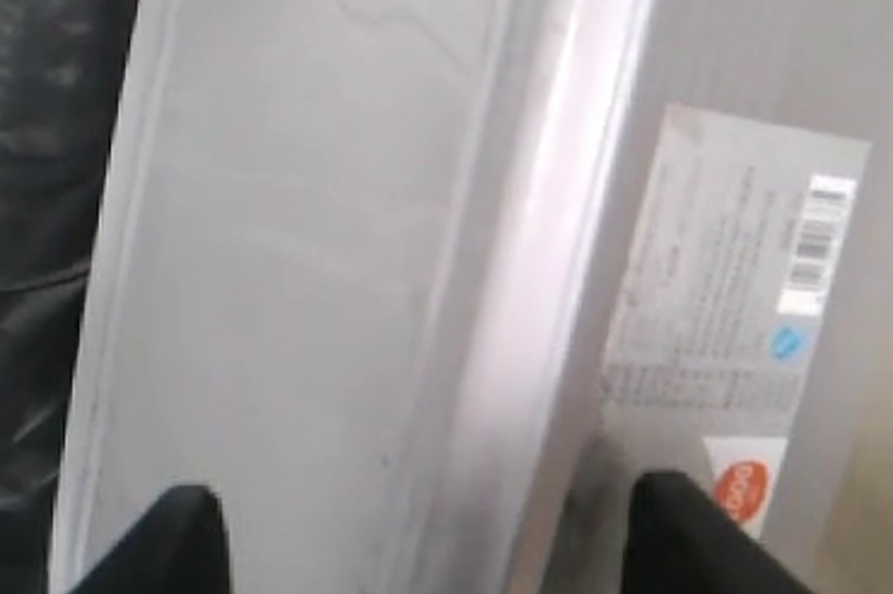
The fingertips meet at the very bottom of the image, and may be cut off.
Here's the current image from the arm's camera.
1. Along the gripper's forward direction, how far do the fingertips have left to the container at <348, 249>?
3.7 centimeters ahead.
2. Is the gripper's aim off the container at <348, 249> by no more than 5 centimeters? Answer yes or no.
yes
